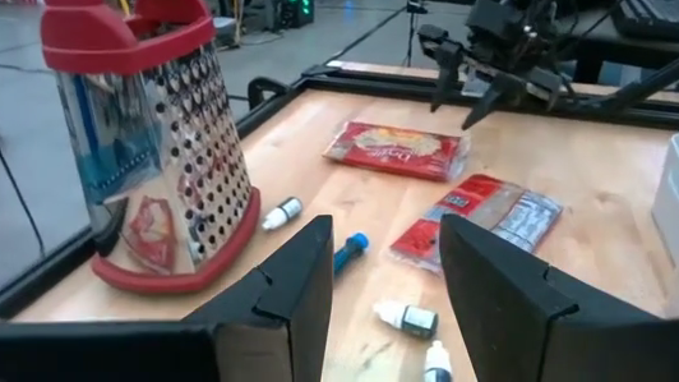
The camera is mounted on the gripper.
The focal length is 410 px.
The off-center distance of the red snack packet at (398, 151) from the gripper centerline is six centimetres to the right.
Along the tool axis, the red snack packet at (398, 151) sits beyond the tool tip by forty-one centimetres.
